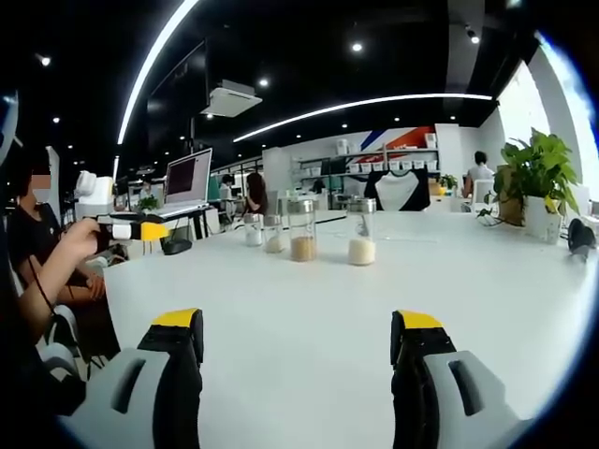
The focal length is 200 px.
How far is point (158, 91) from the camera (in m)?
0.687
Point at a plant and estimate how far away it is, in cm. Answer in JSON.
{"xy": [447, 181], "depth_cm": 230.5}
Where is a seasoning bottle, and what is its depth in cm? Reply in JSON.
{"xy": [300, 210], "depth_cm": 38.1}
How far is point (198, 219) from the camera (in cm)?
86.8
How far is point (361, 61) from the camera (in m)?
2.183
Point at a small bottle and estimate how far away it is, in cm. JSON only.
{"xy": [253, 226], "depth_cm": 52.2}
